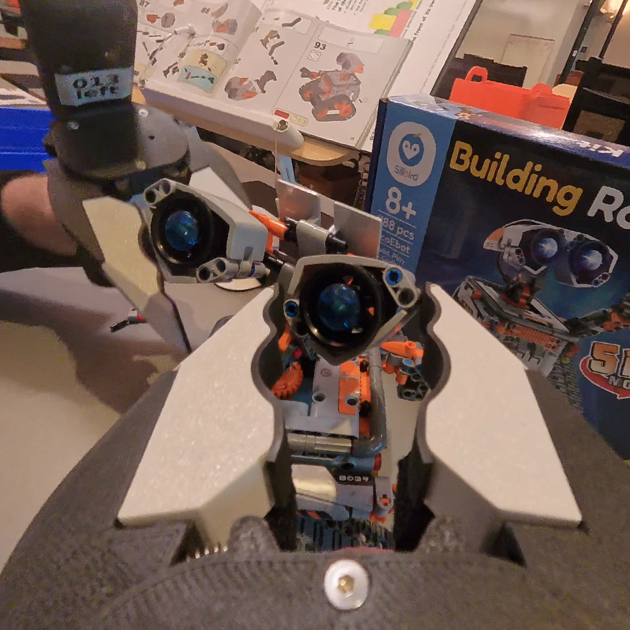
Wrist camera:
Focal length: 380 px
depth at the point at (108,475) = 0.070m
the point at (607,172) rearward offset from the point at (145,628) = 0.153m
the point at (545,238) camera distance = 0.236m
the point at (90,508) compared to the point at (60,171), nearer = the point at (90,508)
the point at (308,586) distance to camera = 0.049m
